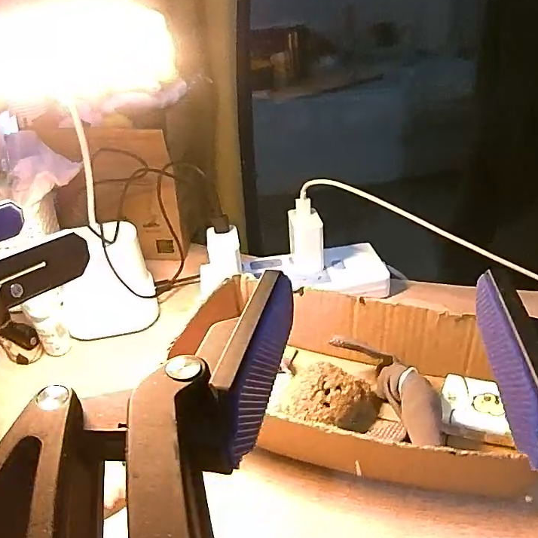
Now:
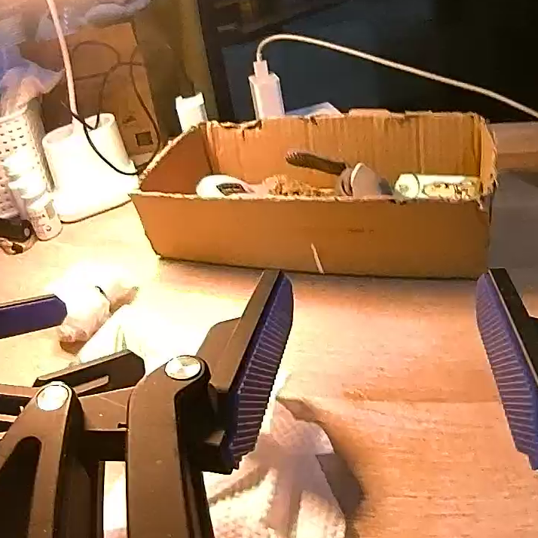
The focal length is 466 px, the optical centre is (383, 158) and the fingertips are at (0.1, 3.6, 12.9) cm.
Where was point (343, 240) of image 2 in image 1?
[389, 465]
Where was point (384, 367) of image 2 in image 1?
out of view
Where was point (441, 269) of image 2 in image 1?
[482, 490]
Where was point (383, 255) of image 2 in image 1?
[428, 479]
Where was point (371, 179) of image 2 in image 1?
[421, 393]
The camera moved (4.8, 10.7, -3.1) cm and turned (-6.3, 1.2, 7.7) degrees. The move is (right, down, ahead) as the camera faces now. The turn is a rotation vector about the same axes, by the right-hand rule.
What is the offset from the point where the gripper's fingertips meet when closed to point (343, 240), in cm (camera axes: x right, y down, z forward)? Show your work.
In image 1: (389, 465)
Lens distortion: too large to triangulate
Depth by eye: about 29.3 cm
Right of the camera: about -2.6 cm
Down from the camera: about 5.3 cm
Offset = (right, down, depth) - fingertips = (-2.6, 5.3, 29.3) - (0.1, 3.6, 12.9) = (-2.7, 1.7, 16.4) cm
Between the fingers? no
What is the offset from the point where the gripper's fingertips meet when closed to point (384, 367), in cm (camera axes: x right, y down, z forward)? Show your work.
In image 1: out of view, so can't triangulate
Depth by eye: about 24.2 cm
Right of the camera: about 0.0 cm
Down from the camera: about 11.7 cm
Offset = (right, down, depth) - fingertips = (0.0, 11.7, 24.2) - (0.1, 3.6, 12.9) = (-0.1, 8.1, 11.3) cm
Between the fingers? no
